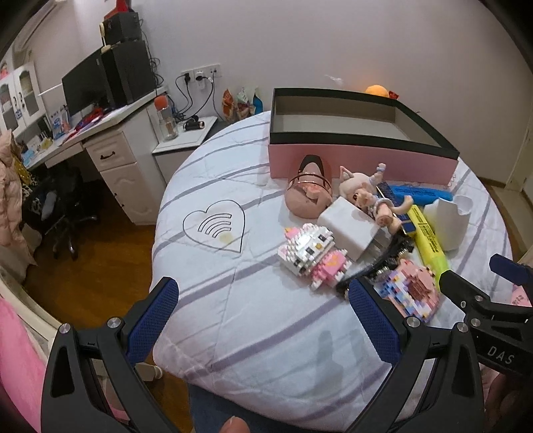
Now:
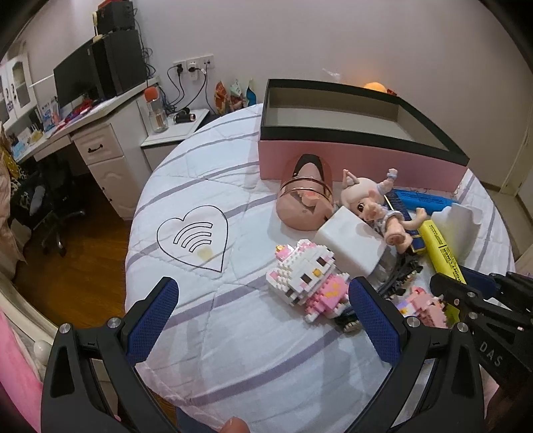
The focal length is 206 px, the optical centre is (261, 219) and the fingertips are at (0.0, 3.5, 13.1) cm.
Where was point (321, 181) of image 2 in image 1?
[321, 176]
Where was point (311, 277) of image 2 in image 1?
[314, 250]
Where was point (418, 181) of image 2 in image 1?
[412, 175]
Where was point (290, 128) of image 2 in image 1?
[295, 133]
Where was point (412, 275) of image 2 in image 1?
[403, 253]
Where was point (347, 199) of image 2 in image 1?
[344, 190]
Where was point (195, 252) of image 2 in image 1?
[217, 237]
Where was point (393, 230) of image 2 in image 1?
[382, 213]
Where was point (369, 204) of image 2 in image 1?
[361, 192]
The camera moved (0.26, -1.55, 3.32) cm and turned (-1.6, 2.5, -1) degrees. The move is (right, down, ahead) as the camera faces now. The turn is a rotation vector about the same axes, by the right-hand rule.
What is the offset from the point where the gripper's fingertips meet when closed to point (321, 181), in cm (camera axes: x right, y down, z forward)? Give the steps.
In image 1: (321, 176)
Lens distortion: small
Corrected for the turn = (321, 176) rotated by (1.6, -2.5, 1) degrees = (312, 171)
Disparity in y = 171 - 181 = -10 px
Pixels from centre = 171 - 219 = -48 px
Depth = (focal length · move down - pixels from centre · move ahead) / disparity = (206 · (-1.55) - (-48) · 3.32) / (-10) = (-319.3 - (-159.36)) / (-10) = -159.94 / (-10) = 16.0 cm
Right of the camera ≈ 4.9 cm
Down from the camera ≈ -3.1 cm
From the fingertips = (right, down, depth) - fingertips = (4.9, -3.1, 16.0) - (0.0, 3.5, 13.1) = (4.9, -6.6, 2.9) cm
Is that point where the fingertips would close? no
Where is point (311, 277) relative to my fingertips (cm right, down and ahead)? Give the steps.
In image 1: (314, 250)
Lens distortion: too large to triangulate
Depth by eye ≈ 11.7 cm
Right of the camera ≈ 3.0 cm
Down from the camera ≈ 3.5 cm
From the fingertips = (right, down, depth) - fingertips = (3.0, 3.5, 11.7) - (0.0, 3.5, 13.1) = (3.0, 0.0, -1.4) cm
Is that point where the fingertips would close? maybe
